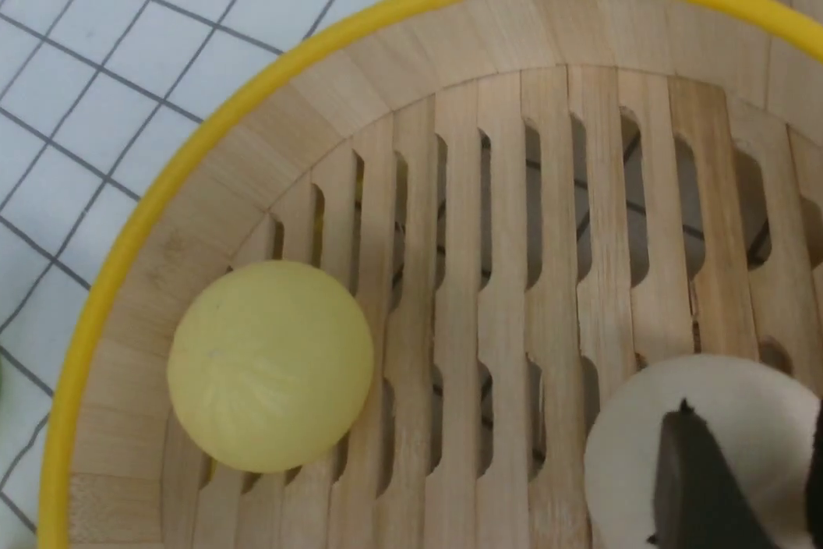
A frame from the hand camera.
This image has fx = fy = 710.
Give your best guess for how wide the yellow bun is. Round it.
=> 0.05 meters
Can you estimate how far the yellow bun @ <270, 357> is from the basket @ <443, 90>? Round it.
=> 0.10 meters
If I'm looking through this camera, how far away is the yellow bun? Round it.
=> 0.17 meters
